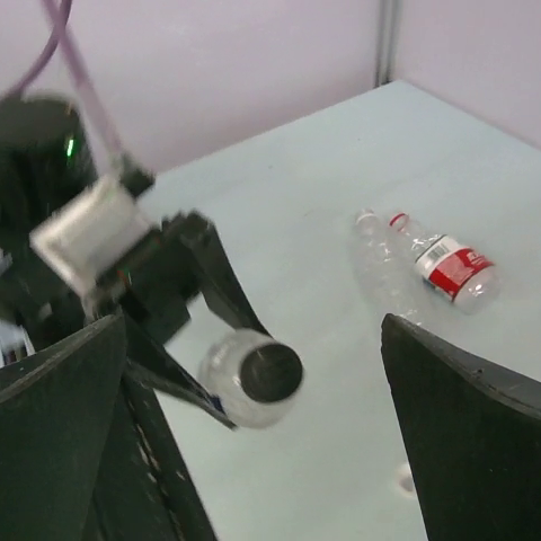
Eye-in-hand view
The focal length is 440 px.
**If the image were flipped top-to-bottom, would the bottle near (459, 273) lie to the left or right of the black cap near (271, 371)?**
Right.

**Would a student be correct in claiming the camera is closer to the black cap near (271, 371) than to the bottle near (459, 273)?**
Yes.

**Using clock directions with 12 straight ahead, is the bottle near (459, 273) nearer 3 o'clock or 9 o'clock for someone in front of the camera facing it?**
9 o'clock.

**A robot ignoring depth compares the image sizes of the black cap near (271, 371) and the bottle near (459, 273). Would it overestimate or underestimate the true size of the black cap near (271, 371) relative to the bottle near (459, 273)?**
Overestimate.

